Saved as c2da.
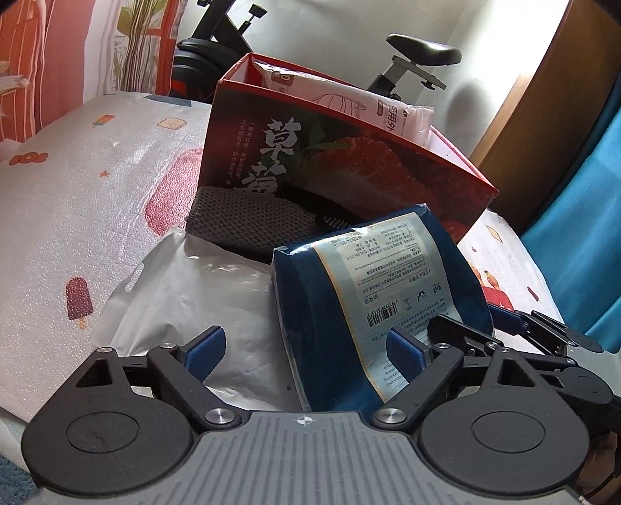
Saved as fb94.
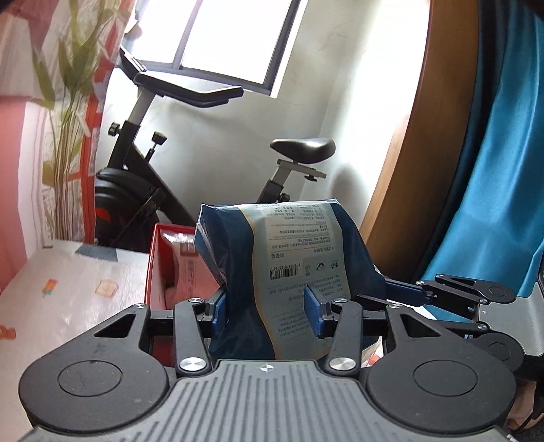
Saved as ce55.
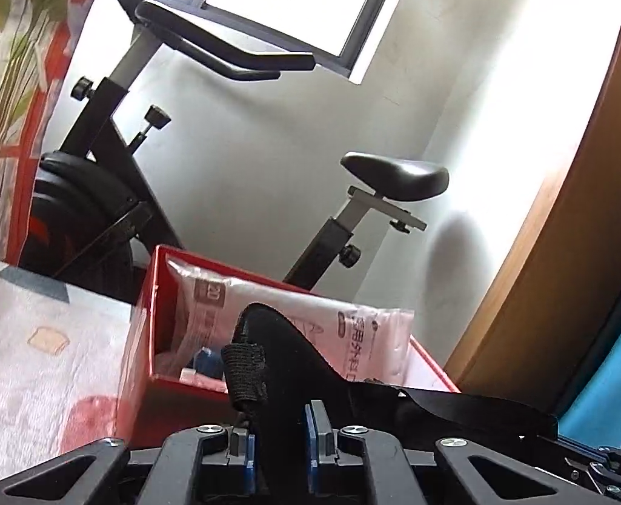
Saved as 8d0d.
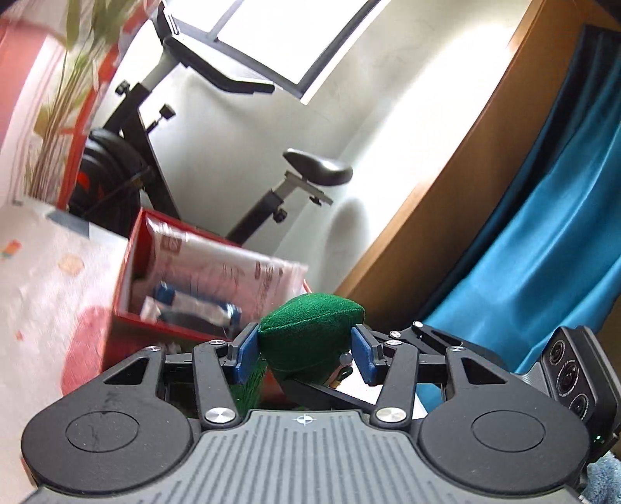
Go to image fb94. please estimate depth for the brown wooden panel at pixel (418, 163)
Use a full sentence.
The brown wooden panel at pixel (418, 163) sits about 68.2 cm away.

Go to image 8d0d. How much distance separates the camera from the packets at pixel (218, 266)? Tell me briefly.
Estimated at 41.0 cm.

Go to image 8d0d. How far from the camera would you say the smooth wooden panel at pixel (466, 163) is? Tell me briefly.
I'd estimate 70.4 cm.

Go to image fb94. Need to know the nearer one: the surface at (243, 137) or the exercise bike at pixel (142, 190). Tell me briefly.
The exercise bike at pixel (142, 190).

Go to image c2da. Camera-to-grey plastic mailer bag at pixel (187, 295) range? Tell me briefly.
That's 17.8 cm.

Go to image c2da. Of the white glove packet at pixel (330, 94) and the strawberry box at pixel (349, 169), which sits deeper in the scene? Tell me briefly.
I think the white glove packet.

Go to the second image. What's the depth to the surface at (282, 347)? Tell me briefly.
13.3 cm.

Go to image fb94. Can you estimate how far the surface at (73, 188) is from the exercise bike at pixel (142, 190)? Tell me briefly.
Around 31.0 cm.

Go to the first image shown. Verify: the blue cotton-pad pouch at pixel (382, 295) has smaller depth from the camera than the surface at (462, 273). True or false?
True.

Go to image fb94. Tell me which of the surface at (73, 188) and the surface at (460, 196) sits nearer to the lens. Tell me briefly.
The closer one is the surface at (73, 188).

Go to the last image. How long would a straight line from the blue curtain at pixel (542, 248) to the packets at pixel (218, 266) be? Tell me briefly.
That's roughly 66.8 cm.

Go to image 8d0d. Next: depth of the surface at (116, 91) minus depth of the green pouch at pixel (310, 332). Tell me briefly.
47.2 cm, approximately.

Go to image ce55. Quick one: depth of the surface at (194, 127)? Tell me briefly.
Looks like 114.4 cm.

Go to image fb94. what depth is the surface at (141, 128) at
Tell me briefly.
98.2 cm.

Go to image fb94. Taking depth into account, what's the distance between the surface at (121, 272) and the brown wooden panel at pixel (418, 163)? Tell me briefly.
I'd say 84.9 cm.

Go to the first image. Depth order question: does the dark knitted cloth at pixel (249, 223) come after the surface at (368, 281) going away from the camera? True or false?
True.

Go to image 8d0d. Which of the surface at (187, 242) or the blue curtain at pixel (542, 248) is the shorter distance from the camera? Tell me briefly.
The surface at (187, 242), I think.

